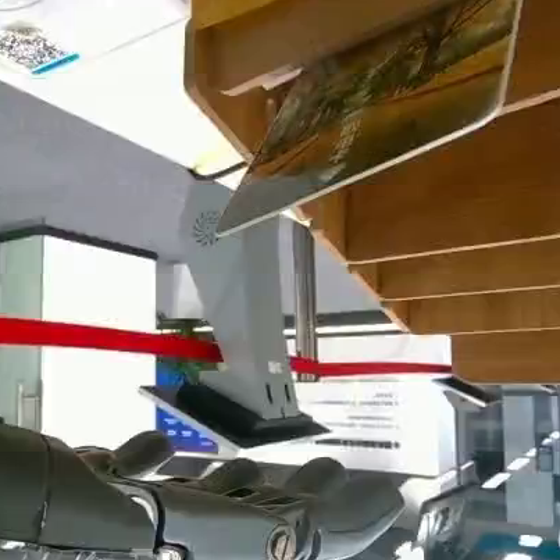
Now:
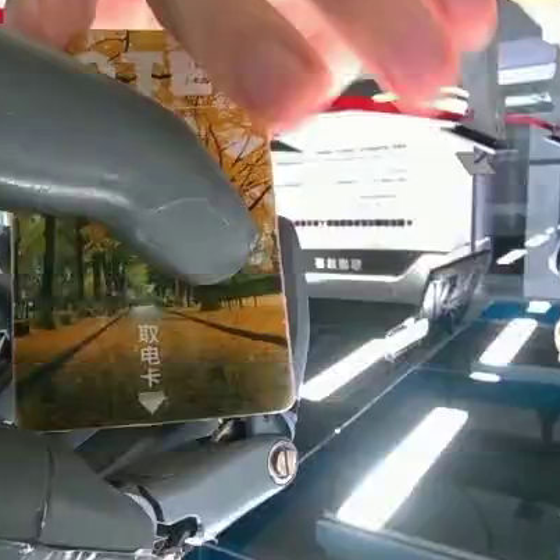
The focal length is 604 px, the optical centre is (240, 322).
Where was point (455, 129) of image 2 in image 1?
[443, 380]
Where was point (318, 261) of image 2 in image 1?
hidden
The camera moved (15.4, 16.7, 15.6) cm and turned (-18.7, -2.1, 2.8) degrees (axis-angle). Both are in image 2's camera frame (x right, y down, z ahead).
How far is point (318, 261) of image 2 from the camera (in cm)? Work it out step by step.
Match in image 1: hidden, so can't triangulate
Depth by eye ≈ 726.9 cm
